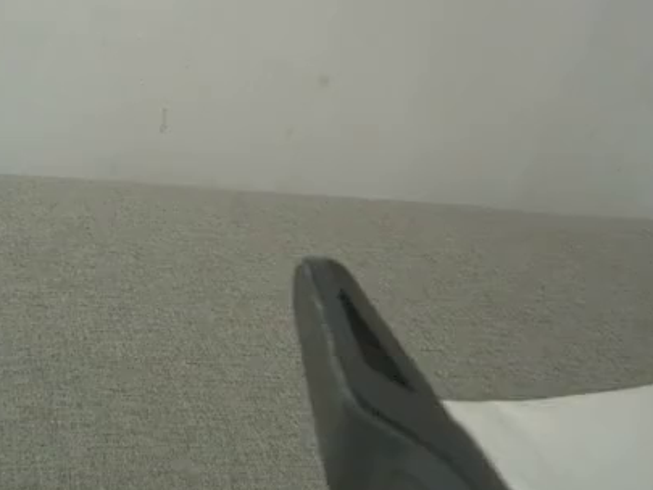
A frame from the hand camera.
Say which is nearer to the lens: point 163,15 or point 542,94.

point 163,15

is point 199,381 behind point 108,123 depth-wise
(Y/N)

N

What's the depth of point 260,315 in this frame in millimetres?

375 mm

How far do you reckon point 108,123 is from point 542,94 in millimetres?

373 mm

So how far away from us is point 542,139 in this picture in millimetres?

753 mm

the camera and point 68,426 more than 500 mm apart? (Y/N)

N

